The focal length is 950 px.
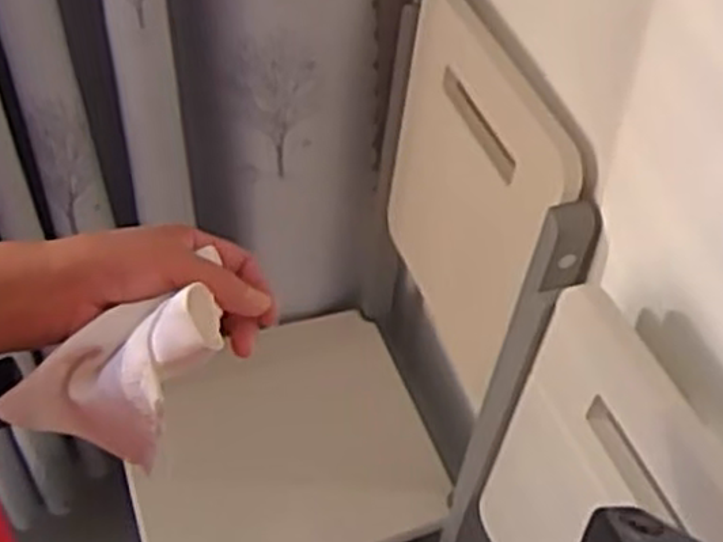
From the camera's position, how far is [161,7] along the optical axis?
2.789 ft

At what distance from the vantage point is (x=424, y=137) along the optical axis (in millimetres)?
1052

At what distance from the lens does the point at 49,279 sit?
46.5 cm

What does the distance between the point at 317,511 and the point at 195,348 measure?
28.14 inches

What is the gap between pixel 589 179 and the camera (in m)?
0.768

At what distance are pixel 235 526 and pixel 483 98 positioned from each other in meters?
0.553

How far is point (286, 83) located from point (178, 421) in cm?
45.8

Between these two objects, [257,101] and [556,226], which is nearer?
[556,226]

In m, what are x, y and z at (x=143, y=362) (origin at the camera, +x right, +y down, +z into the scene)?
(-0.104, 0.043, 0.443)

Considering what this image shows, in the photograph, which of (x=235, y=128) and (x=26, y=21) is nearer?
(x=26, y=21)

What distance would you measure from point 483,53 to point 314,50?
168 millimetres

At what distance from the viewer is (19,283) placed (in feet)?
1.519

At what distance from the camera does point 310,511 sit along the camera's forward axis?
43.21 inches

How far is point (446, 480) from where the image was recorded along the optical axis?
111.5cm

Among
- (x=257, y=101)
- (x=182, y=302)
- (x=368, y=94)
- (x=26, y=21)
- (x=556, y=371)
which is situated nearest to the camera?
(x=182, y=302)

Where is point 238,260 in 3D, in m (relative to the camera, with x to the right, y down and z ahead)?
(-0.069, -0.006, 0.527)

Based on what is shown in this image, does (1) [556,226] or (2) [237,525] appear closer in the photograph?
(1) [556,226]

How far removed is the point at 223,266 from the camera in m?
0.500

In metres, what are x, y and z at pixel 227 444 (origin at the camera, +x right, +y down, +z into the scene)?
(-0.167, 0.217, 1.164)

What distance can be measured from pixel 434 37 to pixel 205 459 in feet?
1.860

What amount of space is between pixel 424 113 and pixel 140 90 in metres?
0.304

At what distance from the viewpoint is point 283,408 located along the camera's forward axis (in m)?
1.197

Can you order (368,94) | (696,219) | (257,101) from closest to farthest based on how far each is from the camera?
(696,219)
(257,101)
(368,94)
